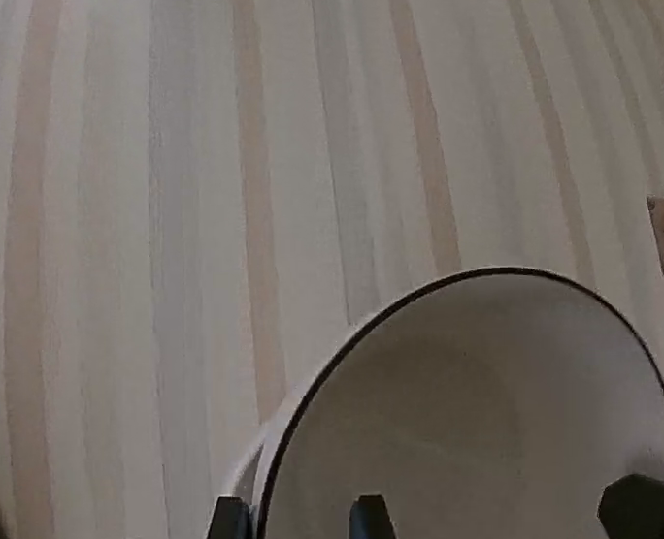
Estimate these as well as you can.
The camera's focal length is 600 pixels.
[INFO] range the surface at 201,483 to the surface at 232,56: 17.7 cm.
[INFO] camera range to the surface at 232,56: 24.9 cm.
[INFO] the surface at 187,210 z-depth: 22.5 cm.
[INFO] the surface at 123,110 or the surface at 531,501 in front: The surface at 531,501.
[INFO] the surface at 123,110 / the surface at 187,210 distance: 5.2 cm.
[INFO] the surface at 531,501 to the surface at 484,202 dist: 15.8 cm.
